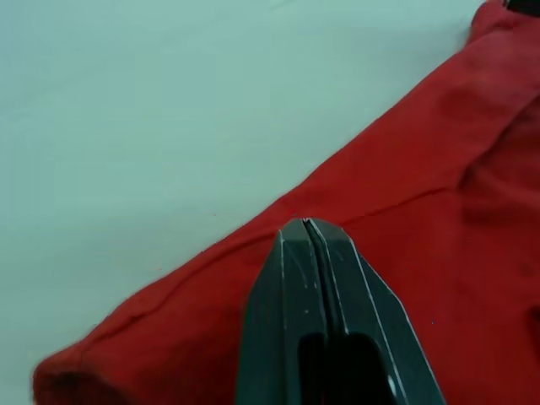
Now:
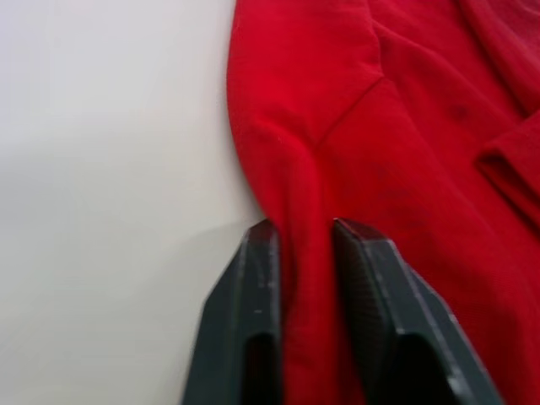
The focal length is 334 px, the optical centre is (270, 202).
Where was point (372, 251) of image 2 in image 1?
moved
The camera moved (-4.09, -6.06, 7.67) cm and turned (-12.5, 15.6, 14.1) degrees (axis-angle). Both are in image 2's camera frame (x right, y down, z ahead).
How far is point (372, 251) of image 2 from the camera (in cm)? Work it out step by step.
Same point in image 1: it moved, so can't triangulate
Depth ≈ 7.0 cm
